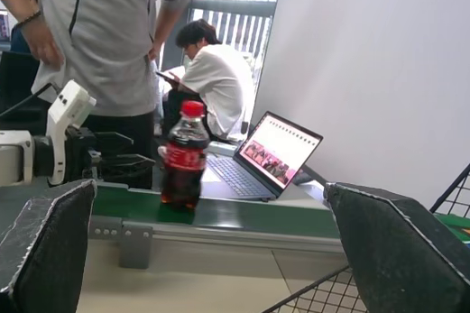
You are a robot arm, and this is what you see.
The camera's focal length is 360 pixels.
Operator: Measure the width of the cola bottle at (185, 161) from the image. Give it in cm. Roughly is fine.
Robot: 6 centimetres
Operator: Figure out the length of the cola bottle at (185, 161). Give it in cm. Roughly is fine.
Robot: 16 centimetres
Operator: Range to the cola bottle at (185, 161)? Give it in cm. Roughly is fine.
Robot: 51 centimetres
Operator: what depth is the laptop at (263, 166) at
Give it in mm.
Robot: 1252 millimetres
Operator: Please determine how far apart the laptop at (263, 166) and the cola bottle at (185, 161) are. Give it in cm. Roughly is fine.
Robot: 80 centimetres
